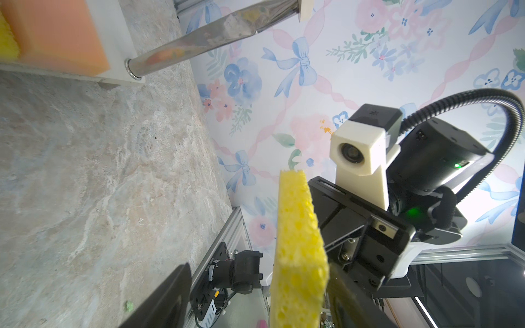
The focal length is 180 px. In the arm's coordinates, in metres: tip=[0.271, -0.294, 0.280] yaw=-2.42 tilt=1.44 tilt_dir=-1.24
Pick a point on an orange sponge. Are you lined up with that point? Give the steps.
Orange sponge: pixel (53, 29)
Where the gripper would land if lowered straight down: left of the image
Error right in the image ≈ -0.112 m (measured parallel to the ground, though from here the point appears right of the landing spot)
Error up in the image ≈ 0.193 m
Image right, in the arm's axes = (cos(yaw), sin(yaw)) = (cos(-2.42), sin(-2.42)) = (-0.751, -0.661)
Image up, in the arm's axes = (-sin(yaw), cos(yaw)) = (0.661, -0.751)
Move = error right × image right + error up × image up = -0.112 × (-0.751, -0.661) + 0.193 × (0.661, -0.751) = (0.212, -0.071) m
Goal = tip + move = (0.271, -0.294) + (0.212, -0.071) = (0.483, -0.365) m
Length of the move = √(0.212² + (-0.071)²) = 0.224 m
Lined up (within 0.02 m)? 0.224 ≥ 0.02, so no
